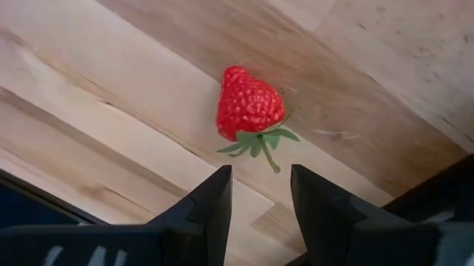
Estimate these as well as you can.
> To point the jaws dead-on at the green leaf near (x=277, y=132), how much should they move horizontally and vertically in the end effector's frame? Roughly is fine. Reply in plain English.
Go 1 centimeter right and 1 centimeter up.
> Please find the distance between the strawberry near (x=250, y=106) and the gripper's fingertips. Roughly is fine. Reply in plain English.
That's about 3 centimeters.
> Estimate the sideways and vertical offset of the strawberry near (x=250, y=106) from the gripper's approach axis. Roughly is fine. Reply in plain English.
It's 1 centimeter to the left and 3 centimeters up.
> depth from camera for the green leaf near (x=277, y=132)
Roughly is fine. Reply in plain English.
Estimated at 13 centimeters.
